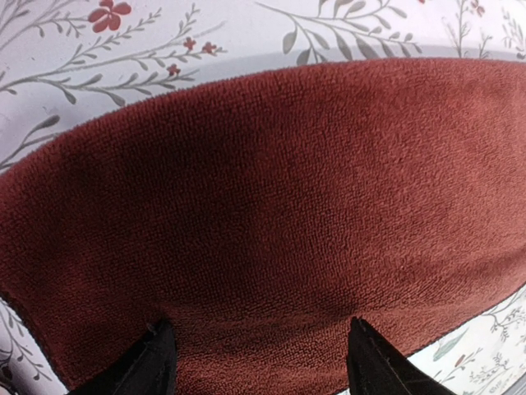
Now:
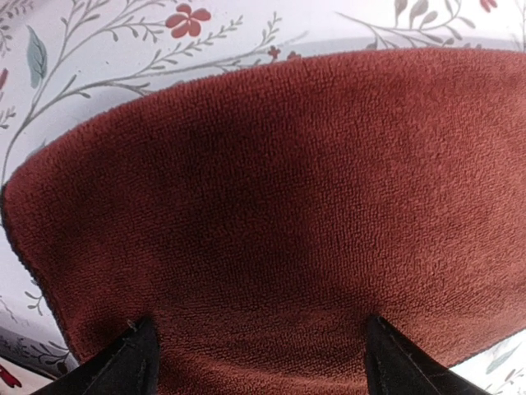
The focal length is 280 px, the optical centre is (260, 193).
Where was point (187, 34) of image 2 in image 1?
[107, 28]
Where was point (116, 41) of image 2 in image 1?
[42, 37]
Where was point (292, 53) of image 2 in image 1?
[208, 43]
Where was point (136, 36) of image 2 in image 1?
[61, 32]
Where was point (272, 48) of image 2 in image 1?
[188, 39]
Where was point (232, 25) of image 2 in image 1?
[150, 17]
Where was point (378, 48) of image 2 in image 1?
[298, 36]
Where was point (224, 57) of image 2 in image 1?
[141, 49]
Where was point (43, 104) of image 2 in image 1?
out of view
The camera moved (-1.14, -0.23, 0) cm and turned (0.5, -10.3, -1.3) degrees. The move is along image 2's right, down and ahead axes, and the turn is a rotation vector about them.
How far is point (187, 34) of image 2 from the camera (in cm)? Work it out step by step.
Match in image 1: (107, 28)
Lens distortion: too large to triangulate
Depth by eye ≈ 8.1 cm
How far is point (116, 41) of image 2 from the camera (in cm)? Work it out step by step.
Match in image 1: (42, 37)
Lens distortion: too large to triangulate
Depth by eye ≈ 8.1 cm
